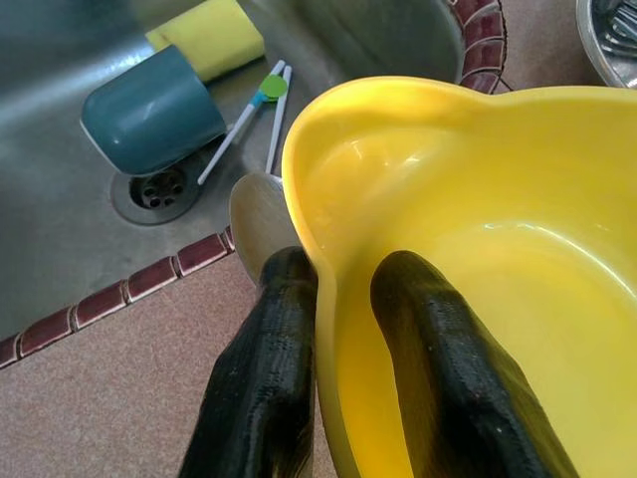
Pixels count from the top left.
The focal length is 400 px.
- If you had to point to where the sponge isn't, would you point right or left of centre?
- right
- Which half of the picture (right or left) would you mask so that the blue-grey cup stays visible?
- right
